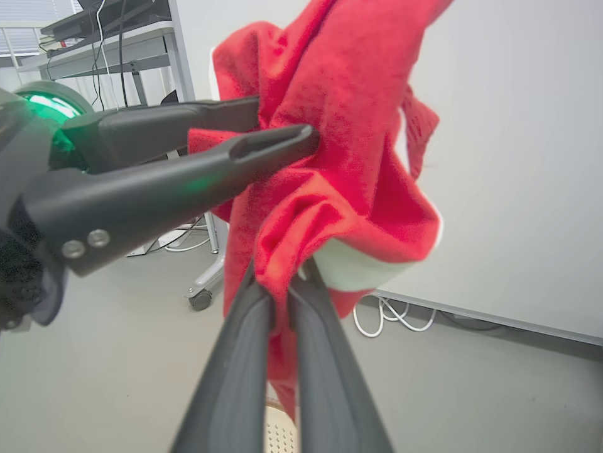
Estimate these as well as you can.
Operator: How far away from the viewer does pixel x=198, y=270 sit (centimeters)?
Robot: Estimated at 108.4cm.
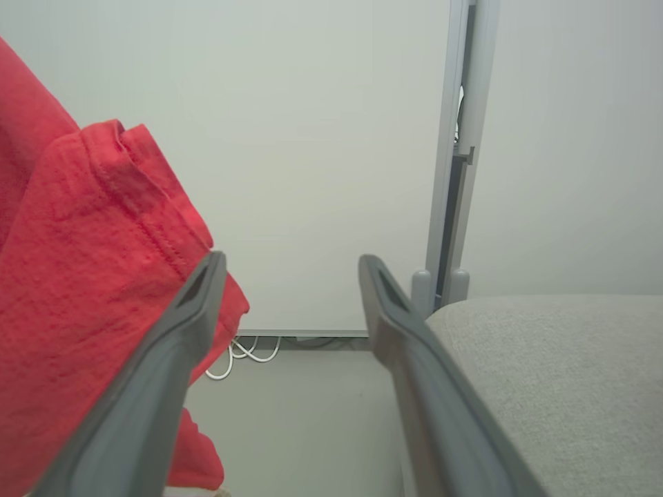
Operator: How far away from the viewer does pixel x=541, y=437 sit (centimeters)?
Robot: Estimated at 27.1cm.
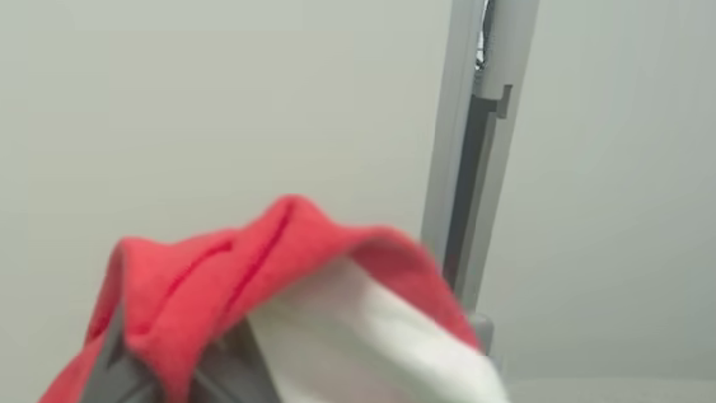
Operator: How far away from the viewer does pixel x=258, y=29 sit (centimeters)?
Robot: Estimated at 62.1cm.
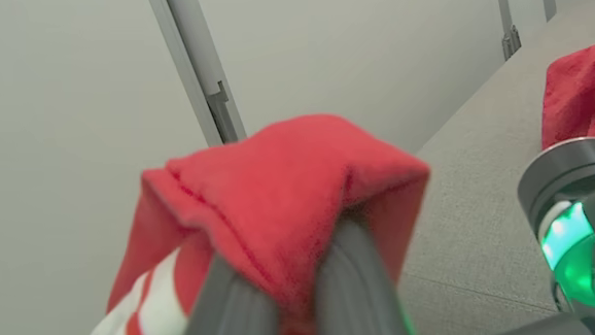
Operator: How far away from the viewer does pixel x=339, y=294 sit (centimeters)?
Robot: Estimated at 6.8cm.
